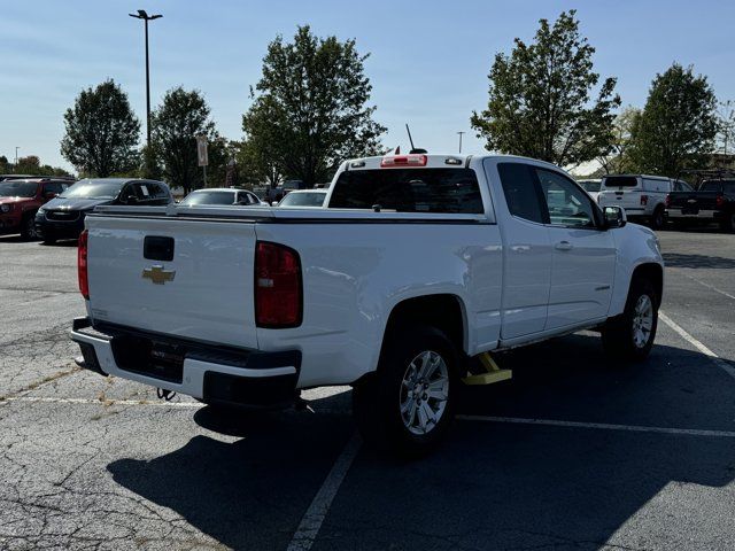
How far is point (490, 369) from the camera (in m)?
4.801
